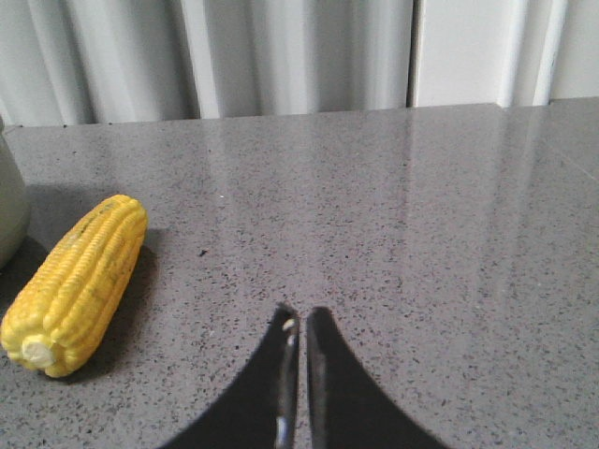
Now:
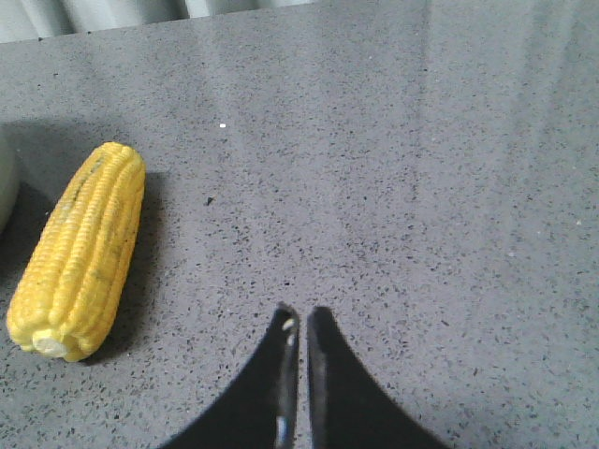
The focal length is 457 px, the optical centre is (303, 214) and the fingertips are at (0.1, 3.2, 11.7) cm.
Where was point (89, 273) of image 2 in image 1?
[86, 289]
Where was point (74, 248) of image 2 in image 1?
[76, 267]
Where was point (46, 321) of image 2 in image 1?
[40, 324]
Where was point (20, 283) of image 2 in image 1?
[20, 293]
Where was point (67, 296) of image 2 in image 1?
[63, 304]
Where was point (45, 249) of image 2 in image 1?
[49, 266]
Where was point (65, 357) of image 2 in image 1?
[48, 370]
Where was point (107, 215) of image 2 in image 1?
[109, 247]
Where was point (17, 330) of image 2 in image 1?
[10, 333]
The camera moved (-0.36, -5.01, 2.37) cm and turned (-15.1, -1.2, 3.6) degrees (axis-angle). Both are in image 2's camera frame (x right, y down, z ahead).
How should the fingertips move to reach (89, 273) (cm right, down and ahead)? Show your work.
Same point in image 1: (86, 289)
Lens distortion: small
Without the rotation = (86, 289) rotated by (15.1, 1.2, -3.6) degrees = (101, 181)
Parallax in y = 181 - 273 = -92 px
Pixels from centre = 181 - 214 = -33 px
Depth = (focal length * move down - pixels from centre * move ahead) / parallax = (457 * (-5.01) - (-33) * 2.37) / (-92) = (-2289.57 - (-78.21)) / (-92) = -2211.36 / (-92) = 24.0 cm
Right of the camera = (x - centre x) * depth / focal length = (89 - 303) * 24.0 / 457 = -11.2 cm
Down from the camera = (y - centre y) * depth / focal length = (273 - 214) * 24.0 / 457 = 3.1 cm
Offset = (right, down, depth) - fingertips = (-11.2, 3.1, 24.0) - (0.1, 3.2, 11.7) = (-11.3, -0.1, 12.3) cm
Is that point where the fingertips would close? no
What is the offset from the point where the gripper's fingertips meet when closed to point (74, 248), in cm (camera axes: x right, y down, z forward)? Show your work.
Same point in image 1: (76, 267)
Lens distortion: small
Without the rotation = (76, 267) rotated by (15.1, 1.2, -3.6) degrees = (88, 160)
Parallax in y = 160 - 248 = -88 px
Pixels from centre = 160 - 214 = -54 px
Depth = (focal length * move down - pixels from centre * move ahead) / parallax = (457 * (-5.01) - (-54) * 2.37) / (-88) = (-2289.57 - (-127.98)) / (-88) = -2161.59 / (-88) = 24.6 cm
Right of the camera: about -12.1 cm
Down from the camera: about 1.8 cm
Offset = (right, down, depth) - fingertips = (-12.1, 1.8, 24.6) - (0.1, 3.2, 11.7) = (-12.2, -1.4, 12.9) cm
Is that point where the fingertips would close? no
